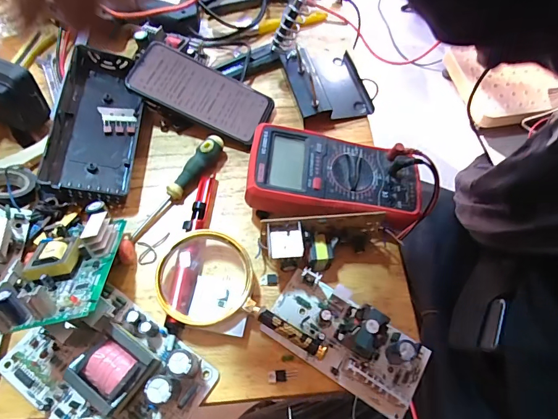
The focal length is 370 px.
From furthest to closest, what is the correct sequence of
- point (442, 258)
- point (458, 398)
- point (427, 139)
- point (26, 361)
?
point (427, 139) → point (442, 258) → point (458, 398) → point (26, 361)

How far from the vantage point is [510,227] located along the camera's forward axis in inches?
12.38

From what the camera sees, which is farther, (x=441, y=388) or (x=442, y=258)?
(x=442, y=258)

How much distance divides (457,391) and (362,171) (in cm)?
26.0

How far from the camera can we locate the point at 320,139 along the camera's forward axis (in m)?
0.394

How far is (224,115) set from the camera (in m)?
0.435

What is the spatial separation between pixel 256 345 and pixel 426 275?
29.8cm

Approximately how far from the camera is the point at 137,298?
0.360m

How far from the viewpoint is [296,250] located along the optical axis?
1.105 feet

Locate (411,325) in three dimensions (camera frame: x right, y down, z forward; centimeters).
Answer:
(12.9, 11.3, 35.8)

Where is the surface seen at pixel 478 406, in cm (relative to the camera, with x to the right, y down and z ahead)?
(21.1, 20.9, 39.0)

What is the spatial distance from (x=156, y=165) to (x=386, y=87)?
37.82 inches

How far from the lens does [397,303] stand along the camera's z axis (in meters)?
0.368

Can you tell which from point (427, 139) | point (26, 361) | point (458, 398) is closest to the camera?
point (26, 361)

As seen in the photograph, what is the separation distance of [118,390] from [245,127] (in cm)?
29.4

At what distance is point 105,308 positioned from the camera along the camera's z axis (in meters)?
0.309

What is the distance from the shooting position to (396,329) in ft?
1.155

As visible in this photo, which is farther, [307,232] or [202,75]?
[202,75]

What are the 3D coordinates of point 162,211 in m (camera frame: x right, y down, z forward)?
(-0.128, 0.002, 0.403)

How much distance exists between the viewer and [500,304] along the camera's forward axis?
0.367 m

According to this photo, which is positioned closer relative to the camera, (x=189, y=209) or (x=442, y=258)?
(x=189, y=209)

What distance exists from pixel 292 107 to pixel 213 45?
14.5 centimetres

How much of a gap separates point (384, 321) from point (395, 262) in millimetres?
87
